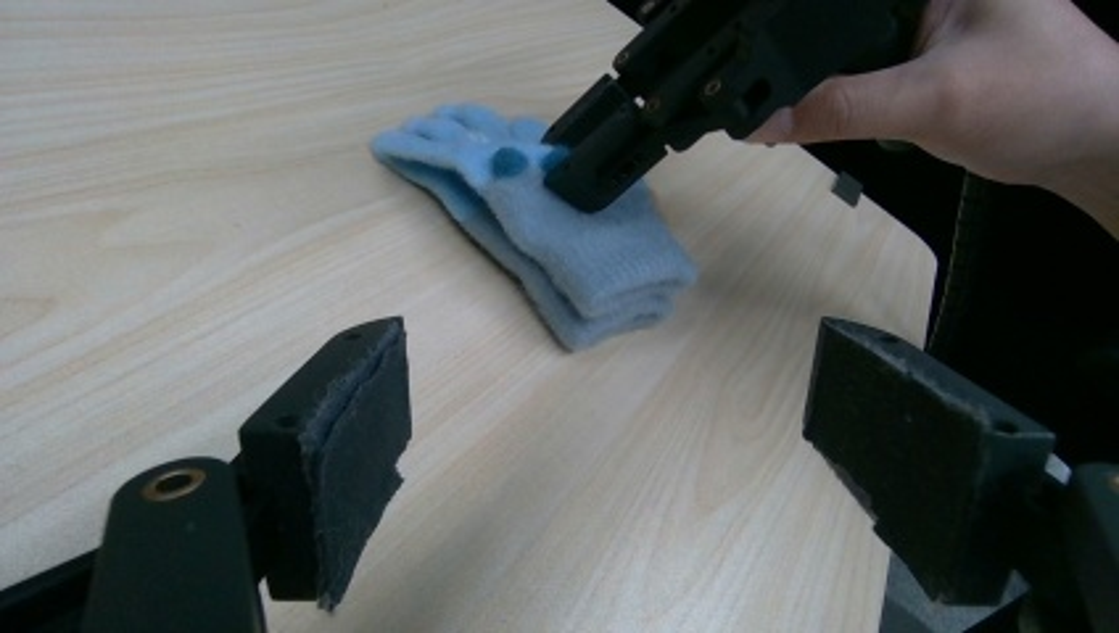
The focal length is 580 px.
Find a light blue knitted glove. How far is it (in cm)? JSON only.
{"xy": [595, 259], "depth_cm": 19.9}
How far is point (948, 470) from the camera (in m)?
0.070
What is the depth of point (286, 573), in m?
0.070
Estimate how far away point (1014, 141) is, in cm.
18.7
